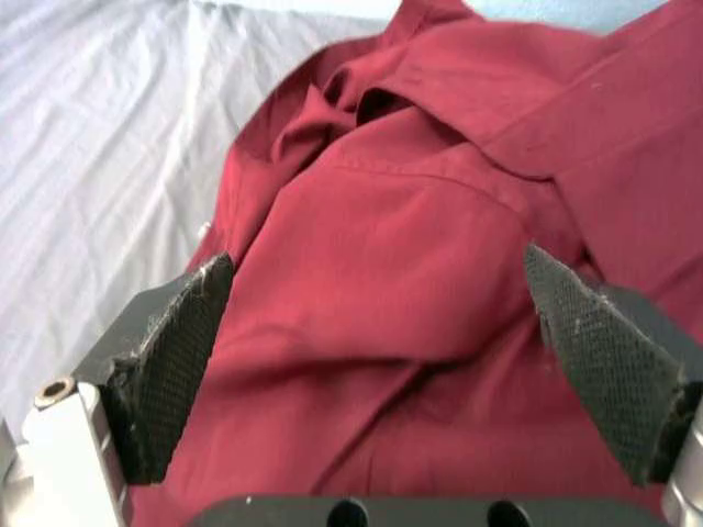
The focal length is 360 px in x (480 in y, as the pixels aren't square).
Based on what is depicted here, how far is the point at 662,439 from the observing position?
0.068 meters

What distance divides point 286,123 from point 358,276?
0.573 feet

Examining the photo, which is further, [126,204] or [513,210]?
[126,204]

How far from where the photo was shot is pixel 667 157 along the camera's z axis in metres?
0.166

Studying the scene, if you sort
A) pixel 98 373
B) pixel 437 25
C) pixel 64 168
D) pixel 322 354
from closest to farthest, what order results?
pixel 98 373, pixel 322 354, pixel 437 25, pixel 64 168

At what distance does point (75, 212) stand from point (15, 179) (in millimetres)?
122

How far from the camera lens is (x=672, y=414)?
66 mm

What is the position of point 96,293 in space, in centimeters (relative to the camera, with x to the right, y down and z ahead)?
(-21.6, 1.7, 30.3)

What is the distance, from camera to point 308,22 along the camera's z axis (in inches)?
17.24

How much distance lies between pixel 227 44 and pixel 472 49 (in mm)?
313

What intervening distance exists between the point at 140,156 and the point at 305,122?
0.198 metres

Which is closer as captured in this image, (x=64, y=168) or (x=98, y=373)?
(x=98, y=373)

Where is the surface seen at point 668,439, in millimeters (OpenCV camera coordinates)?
(62, 25, 68)

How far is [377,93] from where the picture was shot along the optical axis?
244mm

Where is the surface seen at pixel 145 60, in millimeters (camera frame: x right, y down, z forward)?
(-264, -202, 461)

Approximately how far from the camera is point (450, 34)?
0.250 meters

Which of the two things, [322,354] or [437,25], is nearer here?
[322,354]

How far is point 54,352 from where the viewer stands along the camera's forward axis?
0.949ft

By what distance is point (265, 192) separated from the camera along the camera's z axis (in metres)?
0.274

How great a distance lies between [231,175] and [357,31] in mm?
225

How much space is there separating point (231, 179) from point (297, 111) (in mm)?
74

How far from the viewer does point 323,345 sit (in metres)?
0.168

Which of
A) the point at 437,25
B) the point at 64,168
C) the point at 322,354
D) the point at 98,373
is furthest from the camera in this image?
the point at 64,168
